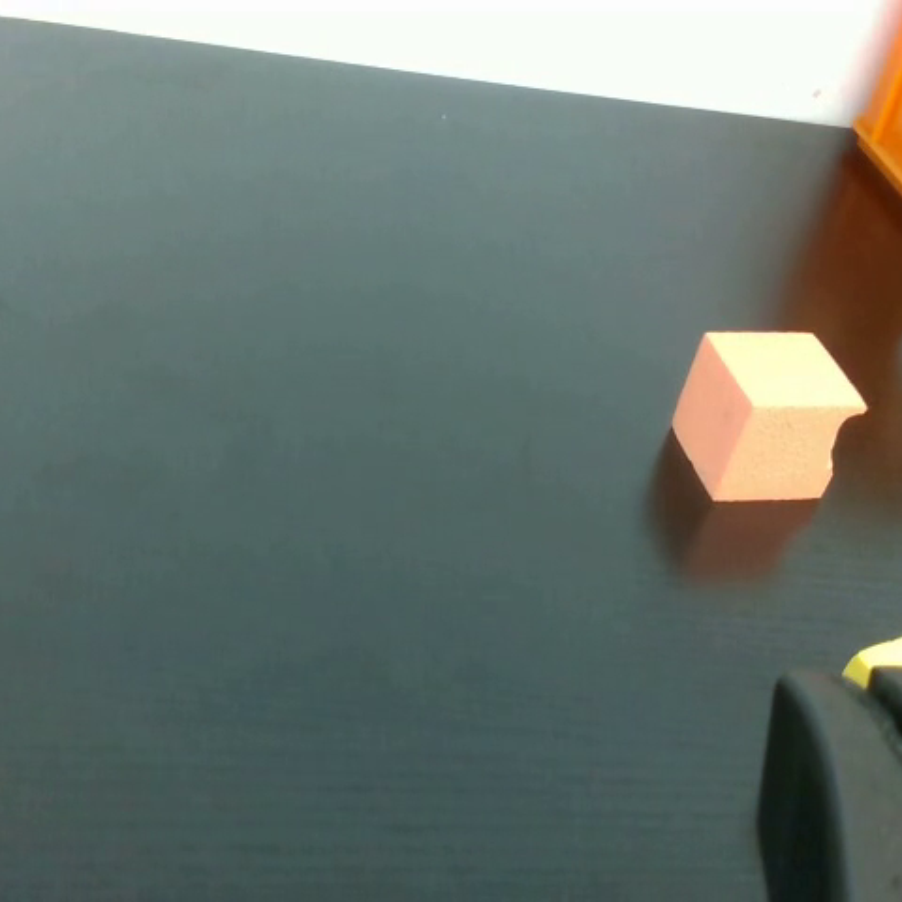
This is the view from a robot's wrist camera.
the orange cube at column 765, row 404 breadth - 5.4 cm.
viewer distance to the orange cube at column 765, row 404 - 32.4 cm.
